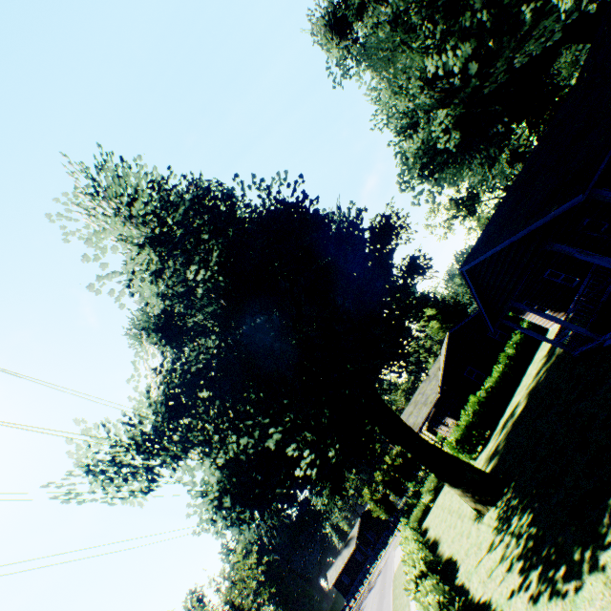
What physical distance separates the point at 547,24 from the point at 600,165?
55.7 feet

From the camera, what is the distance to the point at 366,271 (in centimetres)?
1431

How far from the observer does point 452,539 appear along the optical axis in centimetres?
1717

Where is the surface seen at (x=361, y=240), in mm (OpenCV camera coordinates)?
(4339, -5081, 23734)

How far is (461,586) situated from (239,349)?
13052mm

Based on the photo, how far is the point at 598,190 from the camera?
735 cm

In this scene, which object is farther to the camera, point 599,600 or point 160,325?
point 160,325

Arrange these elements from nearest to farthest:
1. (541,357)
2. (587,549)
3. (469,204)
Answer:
(587,549)
(541,357)
(469,204)

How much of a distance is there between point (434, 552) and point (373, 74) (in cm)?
3951

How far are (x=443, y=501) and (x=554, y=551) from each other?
73.6 feet

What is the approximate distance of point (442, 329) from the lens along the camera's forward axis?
148 ft

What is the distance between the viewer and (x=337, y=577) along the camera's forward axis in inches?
2584

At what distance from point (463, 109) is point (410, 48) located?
723cm

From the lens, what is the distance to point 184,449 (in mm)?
11234

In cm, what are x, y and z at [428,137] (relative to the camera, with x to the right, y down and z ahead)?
(939, -1283, 2339)

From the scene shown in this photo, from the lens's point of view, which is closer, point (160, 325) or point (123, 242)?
point (123, 242)

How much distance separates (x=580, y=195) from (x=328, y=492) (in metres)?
21.2

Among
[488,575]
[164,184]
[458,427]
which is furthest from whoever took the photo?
[458,427]

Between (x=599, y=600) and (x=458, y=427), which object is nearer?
(x=599, y=600)

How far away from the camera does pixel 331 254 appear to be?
18.1 m

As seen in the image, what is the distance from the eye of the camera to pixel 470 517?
53.8ft

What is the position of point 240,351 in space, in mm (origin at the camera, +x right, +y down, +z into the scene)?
(-2348, 1662, 10969)

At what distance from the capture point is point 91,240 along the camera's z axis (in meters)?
9.58
